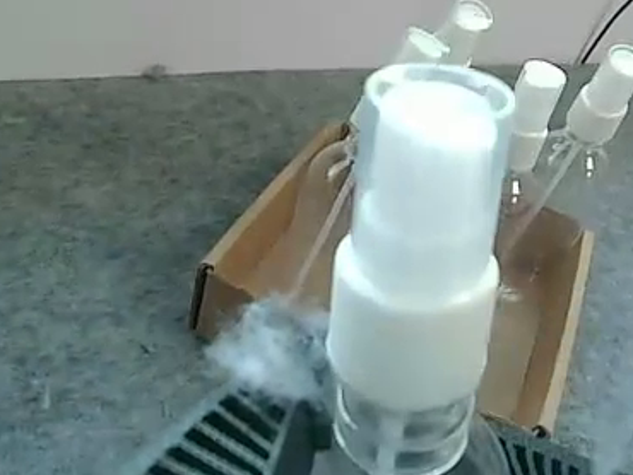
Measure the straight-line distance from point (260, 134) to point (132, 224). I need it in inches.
4.6 in
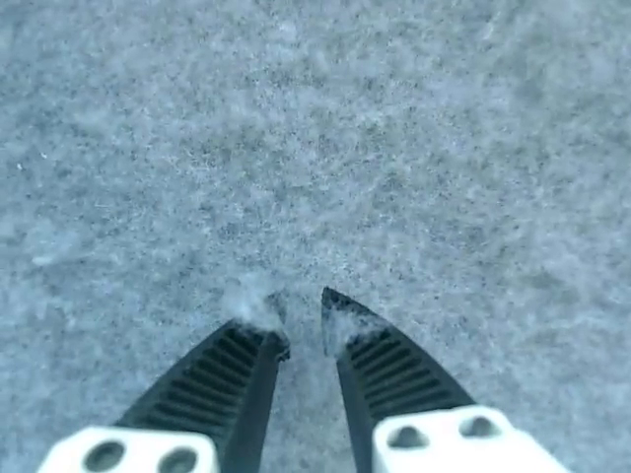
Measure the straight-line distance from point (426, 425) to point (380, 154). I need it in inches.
3.2 in
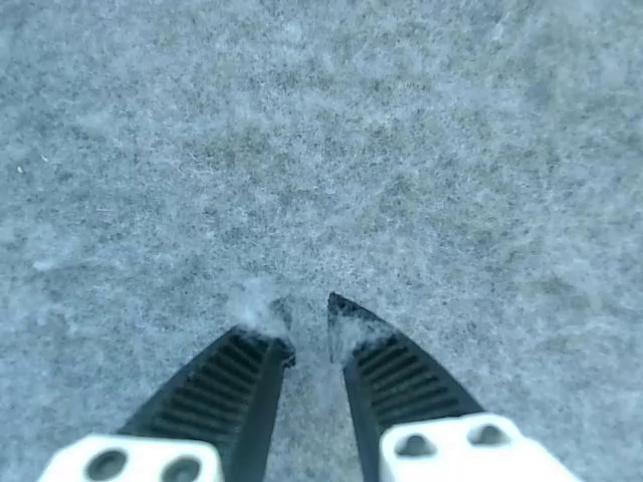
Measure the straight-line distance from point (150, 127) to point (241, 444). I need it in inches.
4.0 in
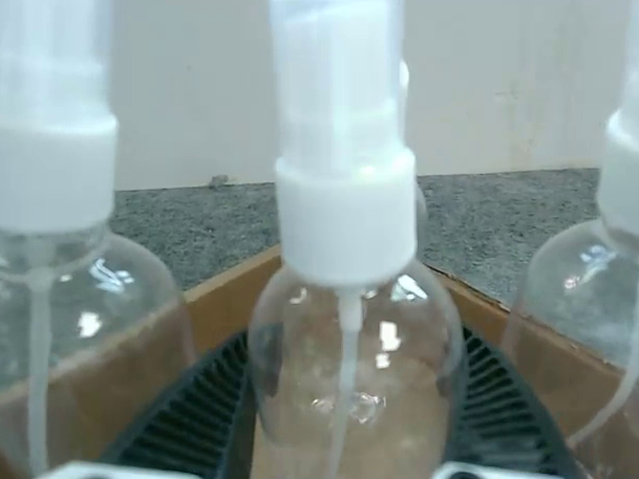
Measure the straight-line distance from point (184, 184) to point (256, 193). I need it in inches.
2.0 in
